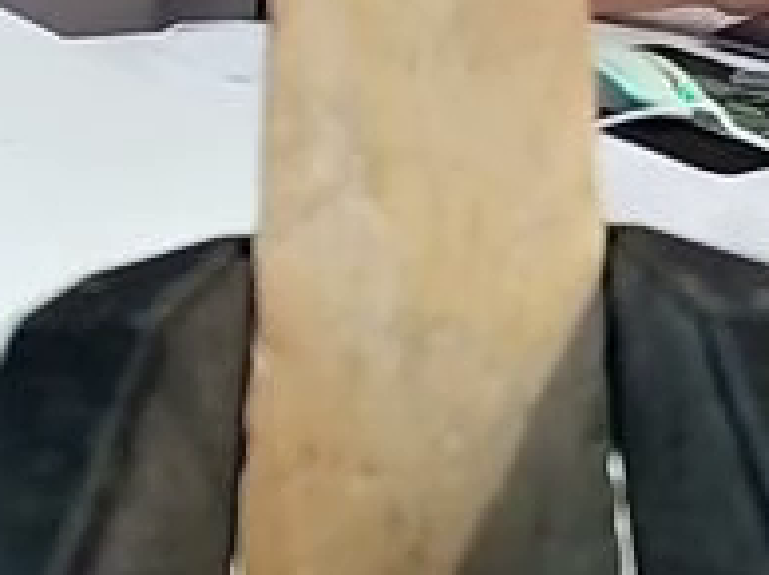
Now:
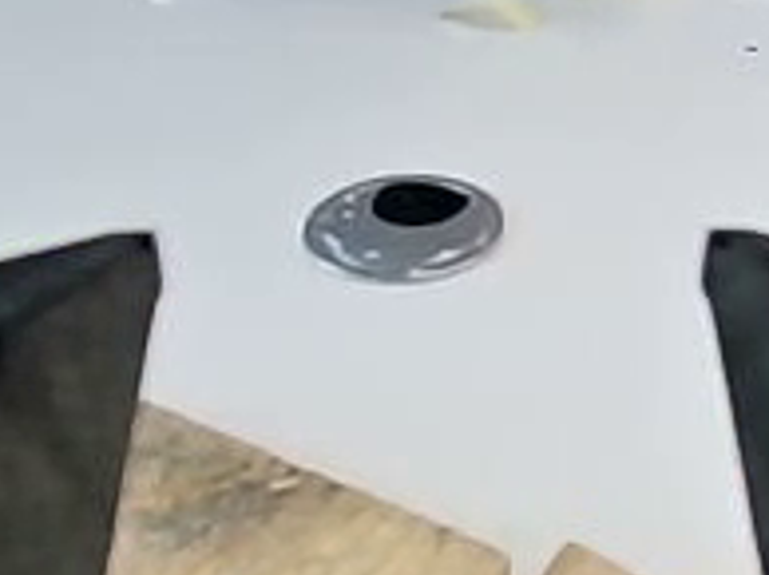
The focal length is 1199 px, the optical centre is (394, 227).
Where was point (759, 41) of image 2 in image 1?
out of view
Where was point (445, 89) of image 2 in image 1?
out of view
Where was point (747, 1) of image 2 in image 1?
out of view
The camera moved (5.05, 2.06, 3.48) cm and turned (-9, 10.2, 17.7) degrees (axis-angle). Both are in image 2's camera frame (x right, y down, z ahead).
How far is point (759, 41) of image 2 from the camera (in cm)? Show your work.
In image 1: out of view, so can't triangulate
Depth ≈ 45.2 cm
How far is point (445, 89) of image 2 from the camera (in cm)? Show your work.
In image 1: out of view, so can't triangulate
Depth ≈ 43.4 cm
